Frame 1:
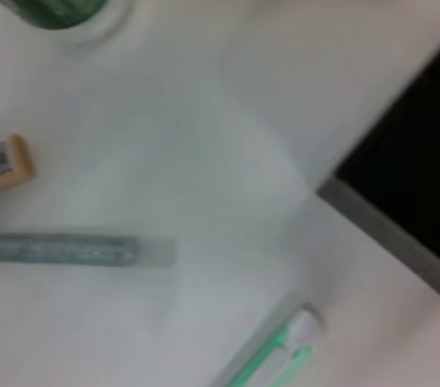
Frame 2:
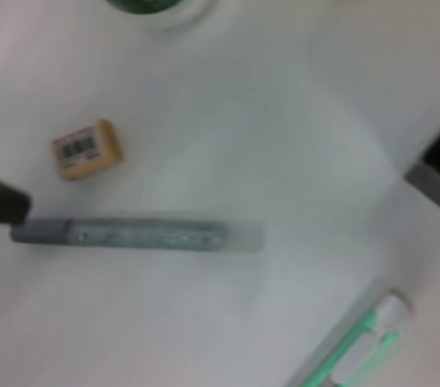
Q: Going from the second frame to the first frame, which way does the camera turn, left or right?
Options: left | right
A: right
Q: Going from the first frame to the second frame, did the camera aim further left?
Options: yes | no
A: yes
